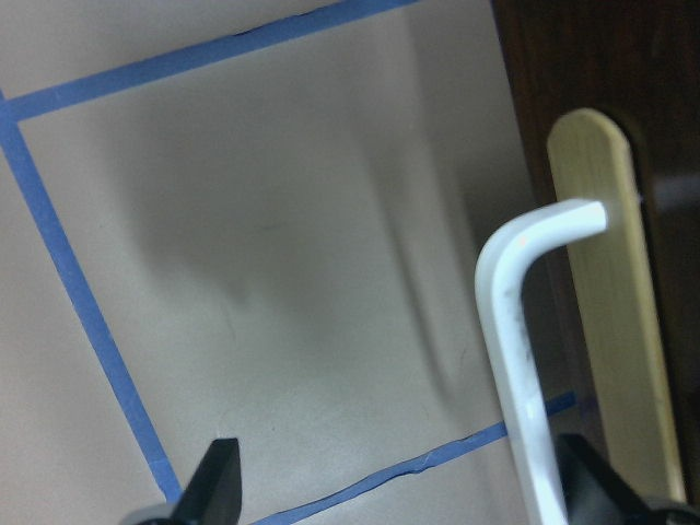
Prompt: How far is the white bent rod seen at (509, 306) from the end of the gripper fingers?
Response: 5.7 cm.

